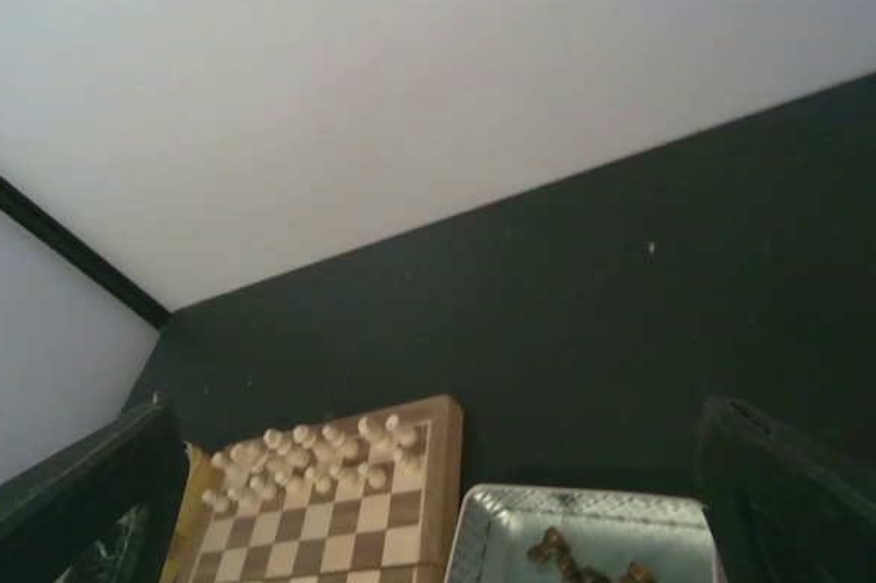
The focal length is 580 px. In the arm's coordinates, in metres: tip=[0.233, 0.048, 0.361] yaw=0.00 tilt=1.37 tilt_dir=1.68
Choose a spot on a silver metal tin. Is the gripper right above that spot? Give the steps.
Silver metal tin: pixel (611, 530)
Spot straight below the gripper: below the image
Gap right in the image ≈ -0.051 m
Gap up in the image ≈ 0.128 m
Image right, in the arm's axes = (cos(yaw), sin(yaw)) = (cos(0.00), sin(0.00)) = (1.000, 0.000)
Image up, in the arm's axes = (-sin(yaw), cos(yaw)) = (0.000, 1.000)
Move = gap right × image right + gap up × image up = -0.051 × (1.000, 0.000) + 0.128 × (0.000, 1.000) = (-0.051, 0.128) m
New position = tip + move = (0.233, 0.048) + (-0.051, 0.128) = (0.182, 0.176) m
Distance to move = √((-0.051)² + 0.128²) = 0.138 m
Lined up (within 0.02 m)? 0.138 ≥ 0.02, so no
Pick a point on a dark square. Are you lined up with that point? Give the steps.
Dark square: pixel (404, 505)
Spot straight below the gripper: below the image
Gap right in the image ≈ -0.209 m
Gap up in the image ≈ 0.171 m
Image right, in the arm's axes = (cos(yaw), sin(yaw)) = (cos(0.00), sin(0.00)) = (1.000, 0.000)
Image up, in the arm's axes = (-sin(yaw), cos(yaw)) = (0.000, 1.000)
Move = gap right × image right + gap up × image up = -0.209 × (1.000, 0.000) + 0.171 × (0.000, 1.000) = (-0.209, 0.171) m
New position = tip + move = (0.233, 0.048) + (-0.209, 0.171) = (0.024, 0.219) m
Distance to move = √((-0.209)² + 0.171²) = 0.270 m
Lined up (within 0.02 m)? 0.270 ≥ 0.02, so no
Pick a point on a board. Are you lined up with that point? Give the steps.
Board: pixel (358, 531)
Spot straight below the gripper: below the image
Gap right in the image ≈ -0.253 m
Gap up in the image ≈ 0.159 m
Image right, in the arm's axes = (cos(yaw), sin(yaw)) = (cos(0.00), sin(0.00)) = (1.000, 0.000)
Image up, in the arm's axes = (-sin(yaw), cos(yaw)) = (0.000, 1.000)
Move = gap right × image right + gap up × image up = -0.253 × (1.000, 0.000) + 0.159 × (0.000, 1.000) = (-0.253, 0.159) m
New position = tip + move = (0.233, 0.048) + (-0.253, 0.159) = (-0.020, 0.207) m
Distance to move = √((-0.253)² + 0.159²) = 0.299 m
Lined up (within 0.02 m)? 0.299 ≥ 0.02, so no
